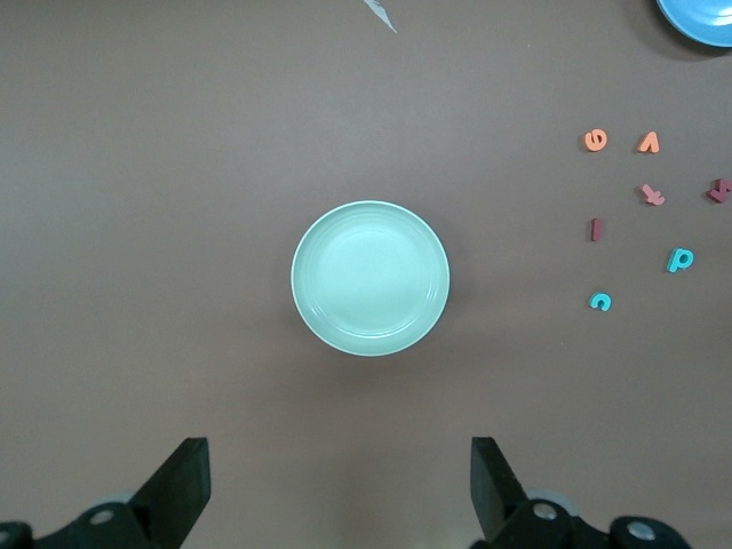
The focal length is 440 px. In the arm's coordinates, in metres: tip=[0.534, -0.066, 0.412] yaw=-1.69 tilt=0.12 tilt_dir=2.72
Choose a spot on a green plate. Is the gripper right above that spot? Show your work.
Green plate: pixel (370, 263)
Going straight down, the gripper lands at: (373, 261)
Error right in the image ~ -0.004 m
Error up in the image ~ -0.002 m
Image right, in the arm's axes = (cos(yaw), sin(yaw)) = (cos(-1.69), sin(-1.69)) = (-0.119, -0.993)
Image up, in the arm's axes = (-sin(yaw), cos(yaw)) = (0.993, -0.119)
Move = error right * image right + error up * image up = -0.004 * (-0.119, -0.993) + (-0.002) * (0.993, -0.119) = (-0.002, 0.004) m
Target = tip + move = (0.534, -0.066) + (-0.002, 0.004) = (0.532, -0.062) m
Length of the move = sqrt((-0.002)**2 + 0.004**2) = 0.004 m
Lined up (within 0.02 m)? 0.004 < 0.02, so yes
